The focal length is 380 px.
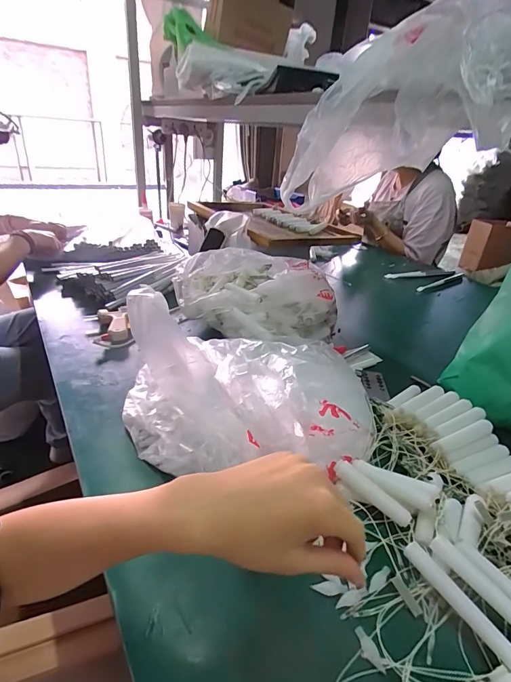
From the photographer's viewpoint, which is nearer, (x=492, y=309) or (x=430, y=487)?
(x=430, y=487)

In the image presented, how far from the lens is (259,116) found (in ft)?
2.305

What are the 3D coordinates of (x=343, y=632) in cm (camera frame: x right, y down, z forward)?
(7.3, 24.1, 31.6)

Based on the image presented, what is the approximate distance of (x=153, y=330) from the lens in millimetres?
386

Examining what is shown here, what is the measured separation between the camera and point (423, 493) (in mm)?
405

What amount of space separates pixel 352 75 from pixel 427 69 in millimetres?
94

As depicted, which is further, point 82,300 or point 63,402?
point 82,300

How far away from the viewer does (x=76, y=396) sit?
1.878ft

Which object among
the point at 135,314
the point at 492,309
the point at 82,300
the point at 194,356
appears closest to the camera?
the point at 135,314

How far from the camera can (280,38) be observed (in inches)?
35.70

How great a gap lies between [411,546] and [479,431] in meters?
0.203

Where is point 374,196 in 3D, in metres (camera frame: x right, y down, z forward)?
(0.476, -0.576, 1.528)

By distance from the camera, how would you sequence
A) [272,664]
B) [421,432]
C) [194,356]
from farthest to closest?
[421,432]
[194,356]
[272,664]

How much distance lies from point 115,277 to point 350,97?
2.036ft

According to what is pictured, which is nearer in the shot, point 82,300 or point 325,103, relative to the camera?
point 325,103

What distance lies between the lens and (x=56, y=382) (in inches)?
23.70

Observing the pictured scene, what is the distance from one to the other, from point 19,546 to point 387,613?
0.303m

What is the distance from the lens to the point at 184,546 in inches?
9.34

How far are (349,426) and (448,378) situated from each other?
0.843ft

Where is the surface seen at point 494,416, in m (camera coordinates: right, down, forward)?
(0.337, 0.107, 0.539)

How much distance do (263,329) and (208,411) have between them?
9.38 inches

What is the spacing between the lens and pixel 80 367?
641 millimetres

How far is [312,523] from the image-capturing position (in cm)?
23.3
